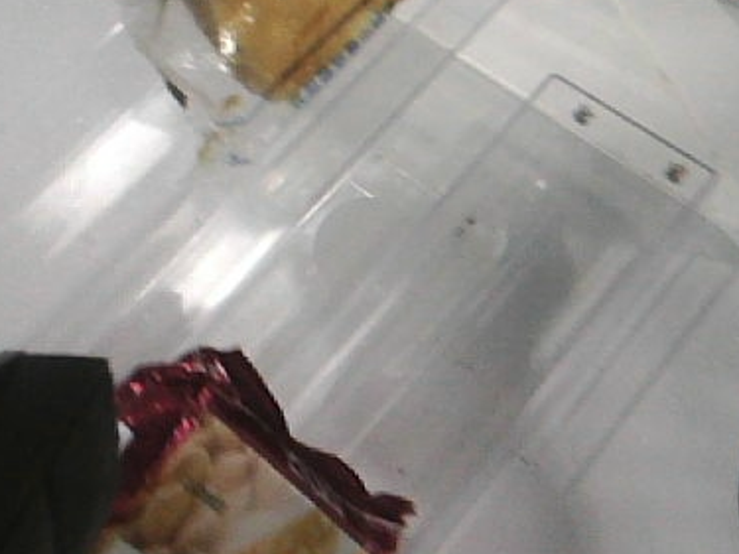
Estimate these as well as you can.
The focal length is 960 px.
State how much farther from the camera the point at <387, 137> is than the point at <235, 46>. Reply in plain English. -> Taking the point at <235, 46> as the reference, the point at <387, 137> is farther away by 0.141 m.
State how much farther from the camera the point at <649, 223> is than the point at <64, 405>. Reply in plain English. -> Taking the point at <64, 405> as the reference, the point at <649, 223> is farther away by 0.285 m.
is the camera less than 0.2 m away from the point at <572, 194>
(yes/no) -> No.
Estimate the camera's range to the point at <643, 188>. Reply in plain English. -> The picture puts the point at <643, 188> at a depth of 0.391 m.
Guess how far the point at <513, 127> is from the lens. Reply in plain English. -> The camera is separated from the point at <513, 127> by 0.415 m.
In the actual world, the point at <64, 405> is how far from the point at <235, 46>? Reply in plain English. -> In the real scene, the point at <64, 405> and the point at <235, 46> are separated by 0.201 m, point to point.
